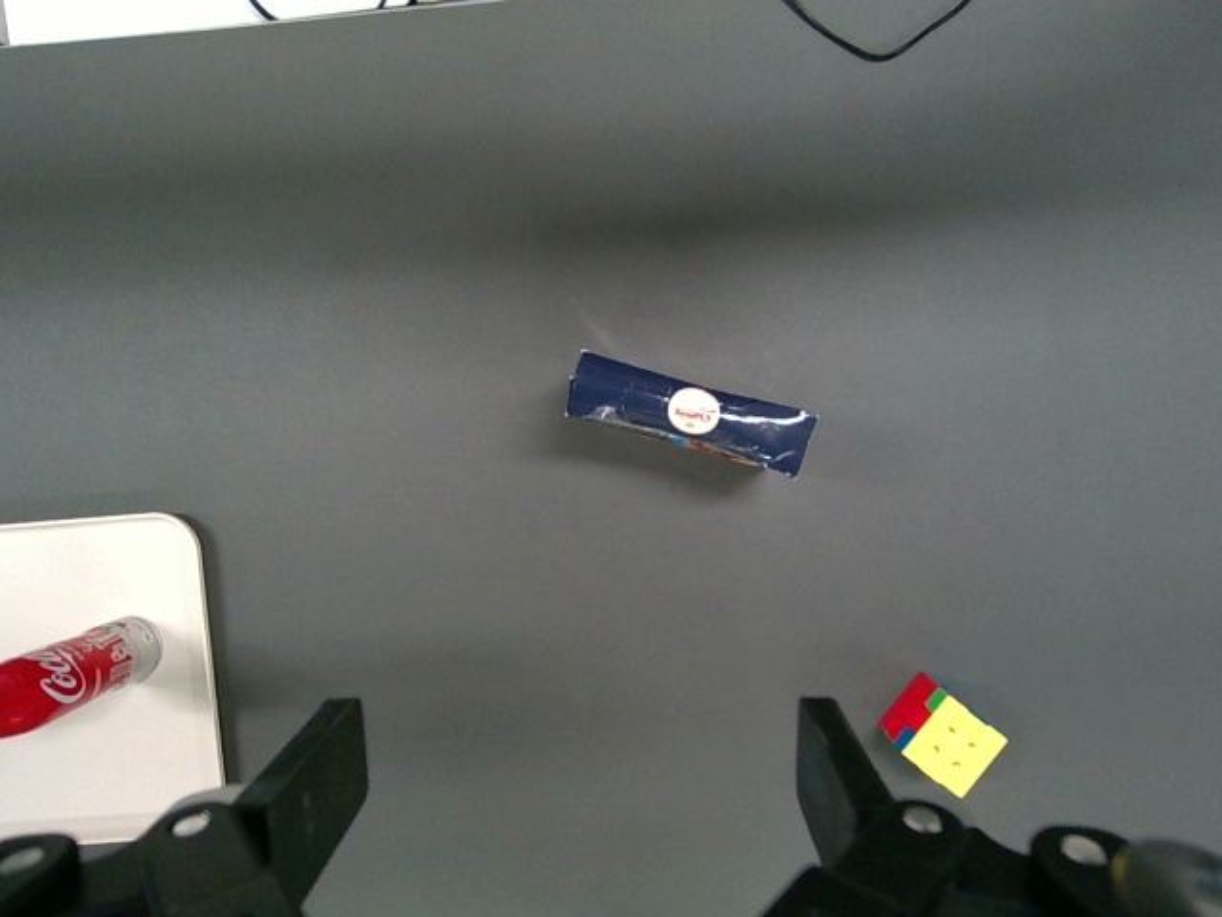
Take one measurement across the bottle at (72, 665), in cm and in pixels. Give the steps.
Real size ~ 5.1 cm
Endpoints: (63, 640), (87, 704)
Size in the image = sqrt((87 - 63)**2 + (704 - 640)**2) = 68 px
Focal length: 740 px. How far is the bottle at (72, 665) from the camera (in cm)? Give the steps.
Depth = focal length * real size / size in the image = 740 * 5.1 / 68 = 55.5 cm
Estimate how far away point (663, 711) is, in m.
0.598
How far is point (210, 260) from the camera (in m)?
0.589
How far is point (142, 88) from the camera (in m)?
0.585
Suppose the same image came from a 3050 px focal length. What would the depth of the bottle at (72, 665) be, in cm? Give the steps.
Depth = focal length * real size / size in the image = 3050 * 5.1 / 68 = 228.7 cm
